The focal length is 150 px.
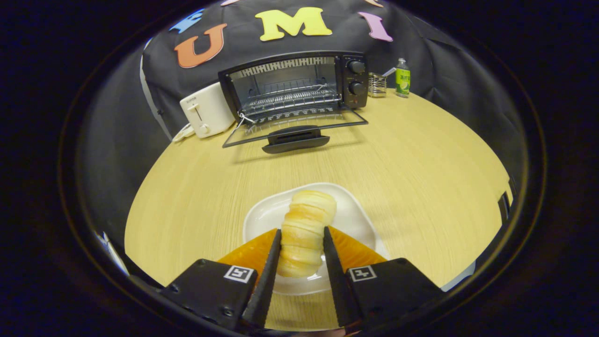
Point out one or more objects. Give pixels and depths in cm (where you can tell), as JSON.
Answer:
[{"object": "golden bread roll", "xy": [305, 234], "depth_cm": 12.3}, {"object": "white plastic toaster", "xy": [206, 109], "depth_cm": 29.1}, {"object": "small wire-mesh holder", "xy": [376, 85]}, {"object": "rounded table", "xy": [412, 154], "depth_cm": 20.7}, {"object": "toaster oven", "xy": [290, 84], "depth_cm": 43.4}, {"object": "green-labelled bottle", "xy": [402, 77], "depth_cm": 35.2}]

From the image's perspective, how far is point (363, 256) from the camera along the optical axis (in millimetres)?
83

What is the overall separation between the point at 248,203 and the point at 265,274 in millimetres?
131

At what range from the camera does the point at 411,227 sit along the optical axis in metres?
0.123

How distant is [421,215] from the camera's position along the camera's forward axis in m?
0.129

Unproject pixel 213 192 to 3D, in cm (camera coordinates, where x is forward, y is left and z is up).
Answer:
(20.6, 14.3, -3.9)

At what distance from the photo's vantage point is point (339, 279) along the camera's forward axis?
61 millimetres

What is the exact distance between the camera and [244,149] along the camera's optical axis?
283 millimetres

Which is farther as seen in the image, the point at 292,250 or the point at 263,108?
the point at 263,108

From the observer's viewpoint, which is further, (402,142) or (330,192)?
(402,142)

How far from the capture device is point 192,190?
21.4cm

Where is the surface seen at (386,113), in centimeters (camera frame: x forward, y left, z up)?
(32.6, -21.9, 17.4)

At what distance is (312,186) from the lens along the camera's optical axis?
191 millimetres

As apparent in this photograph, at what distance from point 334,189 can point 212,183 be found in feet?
0.651

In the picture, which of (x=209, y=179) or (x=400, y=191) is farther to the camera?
(x=209, y=179)

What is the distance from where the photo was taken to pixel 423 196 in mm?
147

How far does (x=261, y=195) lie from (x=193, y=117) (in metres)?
0.335

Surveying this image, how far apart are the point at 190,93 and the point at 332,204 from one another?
854 mm
